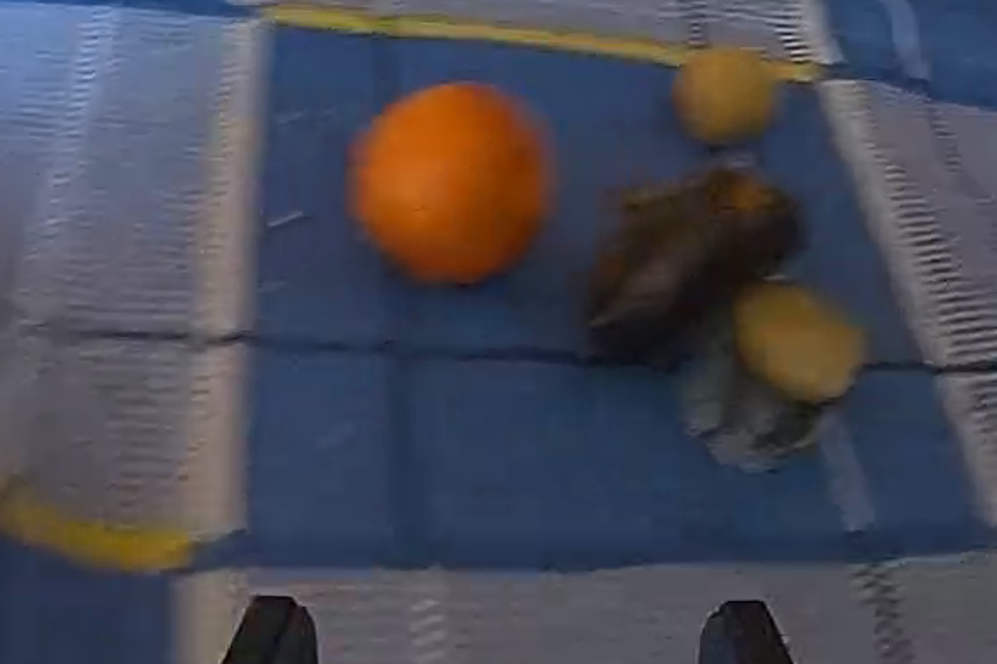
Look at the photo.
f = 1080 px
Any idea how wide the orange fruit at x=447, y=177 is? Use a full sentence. To fit around the orange fruit at x=447, y=177, the fingers should spread 4.3cm.
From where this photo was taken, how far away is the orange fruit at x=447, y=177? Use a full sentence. The orange fruit at x=447, y=177 sits 21.5cm from the camera.
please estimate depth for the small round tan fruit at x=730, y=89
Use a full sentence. From where the picture was taken, the small round tan fruit at x=730, y=89 is about 27.7cm away.
